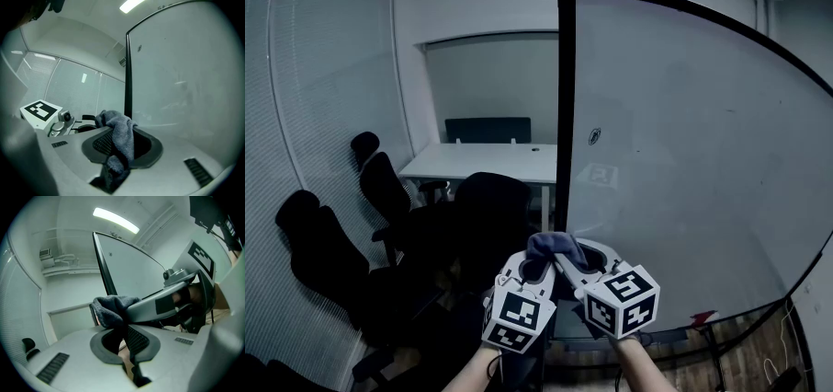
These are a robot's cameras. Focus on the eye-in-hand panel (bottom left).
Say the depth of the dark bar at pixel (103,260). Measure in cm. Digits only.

14.5

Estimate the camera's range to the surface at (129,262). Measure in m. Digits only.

0.217

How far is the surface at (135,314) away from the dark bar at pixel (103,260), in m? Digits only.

0.157

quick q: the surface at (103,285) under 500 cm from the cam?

Yes

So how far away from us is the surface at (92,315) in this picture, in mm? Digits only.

1621

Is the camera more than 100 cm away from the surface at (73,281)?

Yes

